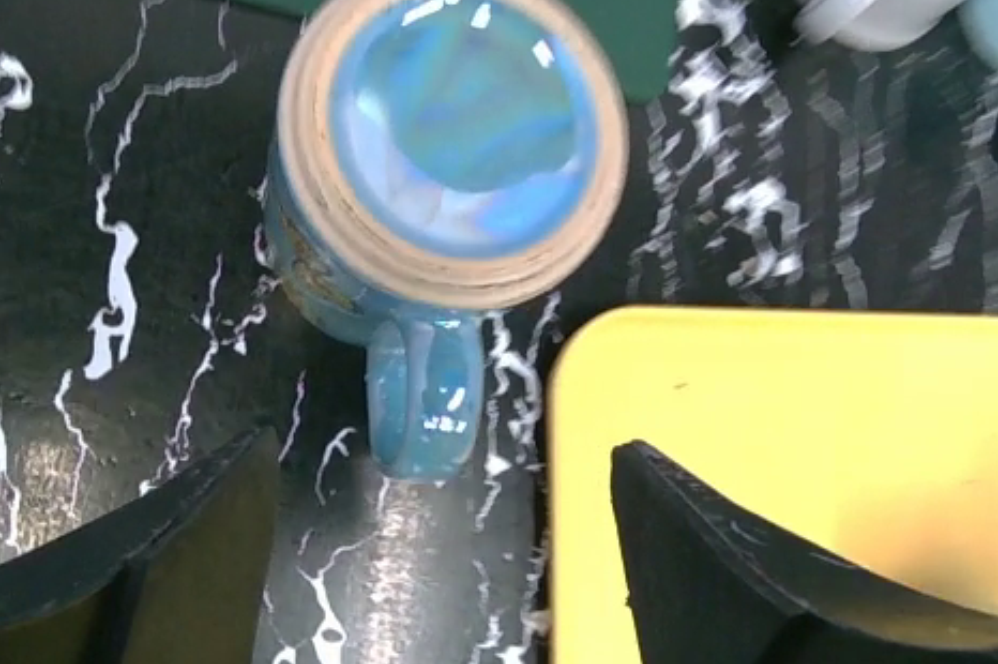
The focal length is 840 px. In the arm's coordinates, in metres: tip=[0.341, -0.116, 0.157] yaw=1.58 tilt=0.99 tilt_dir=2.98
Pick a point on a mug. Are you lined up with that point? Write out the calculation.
Mug: pixel (446, 161)
Spot straight below the gripper: (345, 447)
Gap right in the picture ≈ 0.006 m
Gap up in the picture ≈ 0.065 m
Picture right, in the arm's axes = (cos(yaw), sin(yaw)) = (cos(1.58), sin(1.58)) = (-0.009, 1.000)
Picture up, in the arm's axes = (-sin(yaw), cos(yaw)) = (-1.000, -0.009)
Move = gap right * picture right + gap up * picture up = 0.006 * (-0.009, 1.000) + 0.065 * (-1.000, -0.009) = (-0.065, 0.005) m
Goal = tip + move = (0.341, -0.116) + (-0.065, 0.005) = (0.276, -0.111) m
Length of the move = sqrt((-0.065)^2 + 0.005^2) = 0.065 m
Lined up (within 0.02 m)? 0.065 >= 0.02, so no
